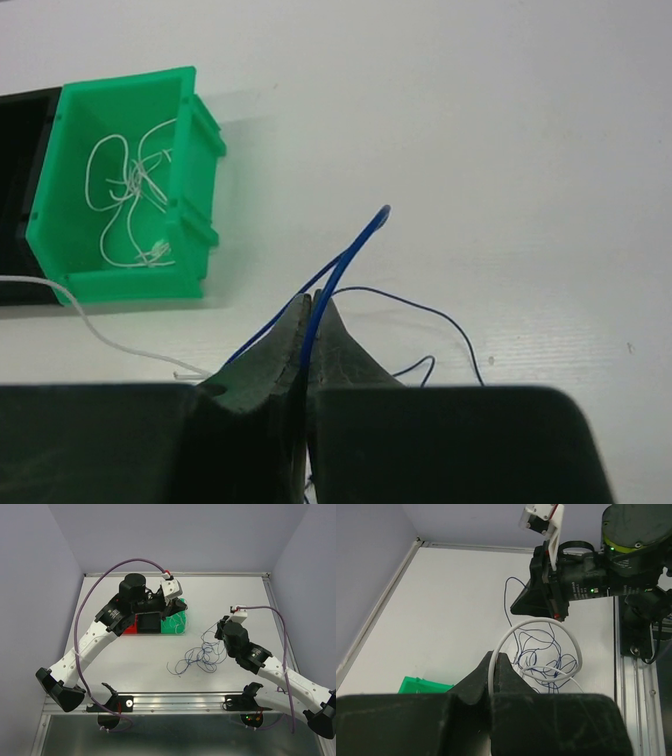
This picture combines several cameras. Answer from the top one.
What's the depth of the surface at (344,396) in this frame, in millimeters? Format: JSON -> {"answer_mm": 34}
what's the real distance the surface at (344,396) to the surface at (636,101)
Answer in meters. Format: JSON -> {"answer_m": 0.437}
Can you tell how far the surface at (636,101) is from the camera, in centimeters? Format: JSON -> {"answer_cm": 37.1}
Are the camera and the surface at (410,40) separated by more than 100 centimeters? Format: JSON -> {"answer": false}
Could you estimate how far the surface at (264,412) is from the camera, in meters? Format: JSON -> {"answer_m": 0.050}
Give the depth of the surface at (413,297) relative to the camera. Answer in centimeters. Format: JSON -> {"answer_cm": 34.9}
